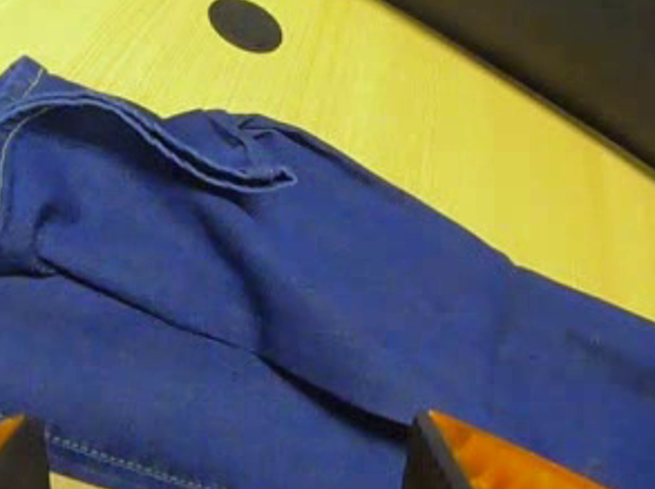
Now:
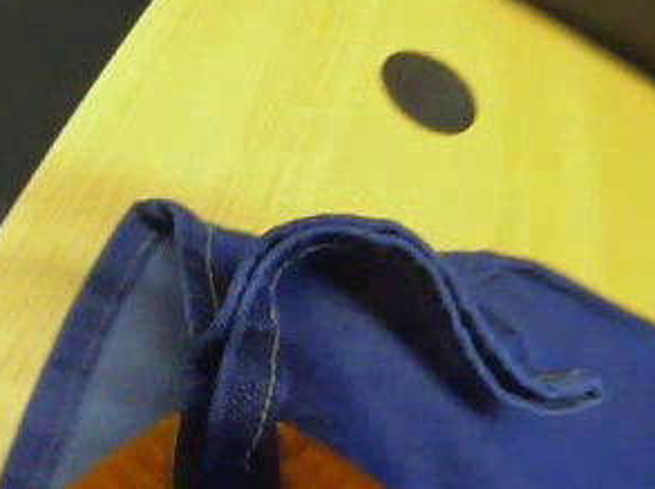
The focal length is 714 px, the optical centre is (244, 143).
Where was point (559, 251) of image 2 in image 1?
[327, 132]
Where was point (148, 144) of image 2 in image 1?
[13, 45]
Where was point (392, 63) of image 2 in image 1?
[219, 3]
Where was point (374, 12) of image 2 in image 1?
out of view
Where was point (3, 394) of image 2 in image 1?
out of view
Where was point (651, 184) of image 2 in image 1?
[433, 112]
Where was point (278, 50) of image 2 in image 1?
out of view
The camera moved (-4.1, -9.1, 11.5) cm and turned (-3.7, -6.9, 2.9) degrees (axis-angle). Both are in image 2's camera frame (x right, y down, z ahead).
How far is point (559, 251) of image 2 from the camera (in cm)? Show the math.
Same point in image 1: (327, 132)
Lens distortion: too large to triangulate
Depth ~ 30.8 cm
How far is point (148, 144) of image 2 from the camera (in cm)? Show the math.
Same point in image 1: (13, 45)
Lens distortion: too large to triangulate
Depth ~ 27.1 cm
